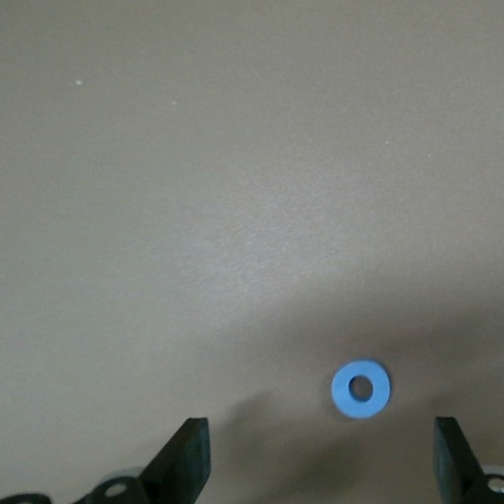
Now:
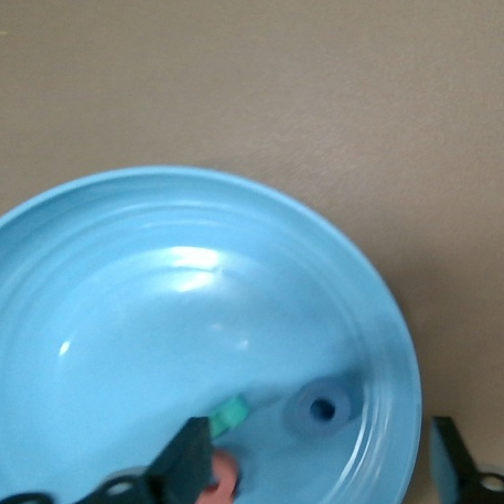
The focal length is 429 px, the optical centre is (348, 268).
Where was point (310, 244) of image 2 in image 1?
out of view
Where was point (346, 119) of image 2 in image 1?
out of view
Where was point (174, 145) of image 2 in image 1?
out of view
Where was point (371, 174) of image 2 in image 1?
out of view
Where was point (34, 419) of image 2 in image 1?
out of view
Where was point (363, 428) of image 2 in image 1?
out of view
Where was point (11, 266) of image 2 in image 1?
out of view
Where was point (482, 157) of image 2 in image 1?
out of view
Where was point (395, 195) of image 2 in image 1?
out of view
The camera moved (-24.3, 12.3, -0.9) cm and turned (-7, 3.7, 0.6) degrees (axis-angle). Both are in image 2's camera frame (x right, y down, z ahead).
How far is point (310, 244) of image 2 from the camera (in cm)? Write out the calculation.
Same point in image 1: out of view, so can't triangulate
Depth by eye ≈ 17.6 cm
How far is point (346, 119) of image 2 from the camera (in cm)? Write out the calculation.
Same point in image 1: out of view, so can't triangulate
Depth by eye ≈ 18.7 cm
